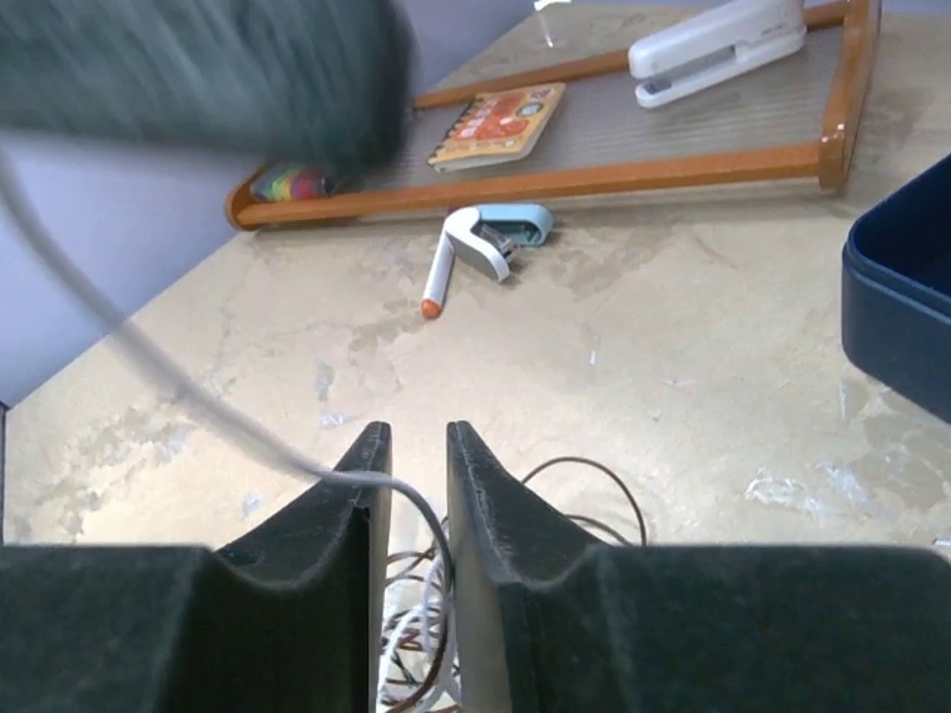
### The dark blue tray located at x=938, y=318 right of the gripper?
Yes.

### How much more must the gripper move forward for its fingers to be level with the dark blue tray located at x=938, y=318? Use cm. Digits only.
6.5

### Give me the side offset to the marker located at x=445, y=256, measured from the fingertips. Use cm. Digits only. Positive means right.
1.6

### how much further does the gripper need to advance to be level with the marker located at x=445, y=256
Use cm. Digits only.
25.5

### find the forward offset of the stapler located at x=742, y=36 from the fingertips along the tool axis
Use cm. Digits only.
32.7

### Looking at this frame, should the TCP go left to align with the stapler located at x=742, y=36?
No.

